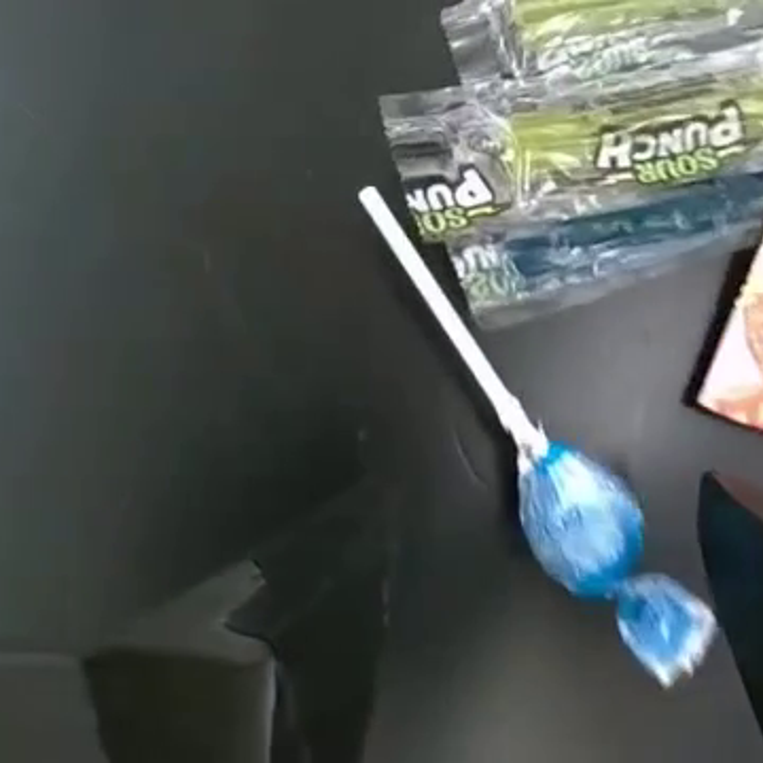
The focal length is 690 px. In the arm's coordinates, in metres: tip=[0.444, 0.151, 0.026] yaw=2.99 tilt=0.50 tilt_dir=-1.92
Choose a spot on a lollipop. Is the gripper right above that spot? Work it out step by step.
Lollipop: pixel (581, 511)
Spot straight below the gripper: (547, 500)
Offset right in the image ≈ 0.005 m
Offset up in the image ≈ -0.002 m
Image right, in the arm's axes = (cos(yaw), sin(yaw)) = (cos(2.99), sin(2.99)) = (-0.989, 0.151)
Image up, in the arm's axes = (-sin(yaw), cos(yaw)) = (-0.151, -0.989)
Move = offset right * image right + offset up * image up = 0.005 * (-0.989, 0.151) + (-0.002) * (-0.151, -0.989) = (-0.005, 0.003) m
New position = tip + move = (0.444, 0.151) + (-0.005, 0.003) = (0.439, 0.154) m
Length of the move = sqrt((-0.005)^2 + 0.003^2) = 0.006 m
Lined up (within 0.02 m)? 0.006 < 0.02, so yes
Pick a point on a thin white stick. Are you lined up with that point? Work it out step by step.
Thin white stick: pixel (524, 431)
Spot straight below the gripper: (547, 500)
Offset right in the image ≈ -0.003 m
Offset up in the image ≈ 0.011 m
Image right, in the arm's axes = (cos(yaw), sin(yaw)) = (cos(2.99), sin(2.99)) = (-0.989, 0.151)
Image up, in the arm's axes = (-sin(yaw), cos(yaw)) = (-0.151, -0.989)
Move = offset right * image right + offset up * image up = -0.003 * (-0.989, 0.151) + 0.011 * (-0.151, -0.989) = (0.001, -0.011) m
New position = tip + move = (0.444, 0.151) + (0.001, -0.011) = (0.445, 0.140) m
Length of the move = sqrt(0.001^2 + (-0.011)^2) = 0.011 m
Lined up (within 0.02 m)? 0.011 < 0.02, so yes
